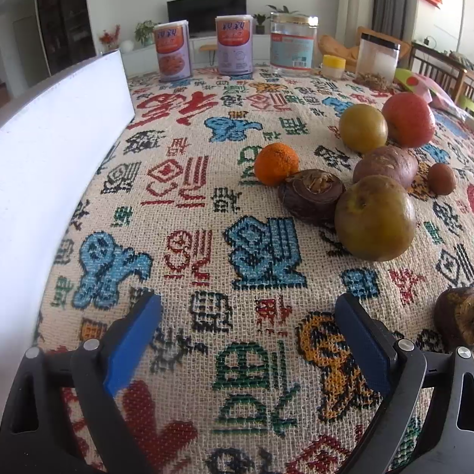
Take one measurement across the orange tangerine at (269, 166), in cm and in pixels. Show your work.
Actual span ~ 3.2 cm
Edges: (255, 176), (294, 150)
Span in pixels = sqrt((294 - 255)**2 + (176 - 150)**2) = 47 px
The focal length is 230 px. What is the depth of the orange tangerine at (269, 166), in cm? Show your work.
Depth = focal length * actual span / span in pixels = 230 * 3.2 / 47 = 15.7 cm
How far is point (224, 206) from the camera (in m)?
0.157
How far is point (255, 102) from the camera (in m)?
0.270
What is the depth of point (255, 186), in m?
0.168
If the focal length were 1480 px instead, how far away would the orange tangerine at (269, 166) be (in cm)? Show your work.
Depth = focal length * actual span / span in pixels = 1480 * 3.2 / 47 = 100.8 cm
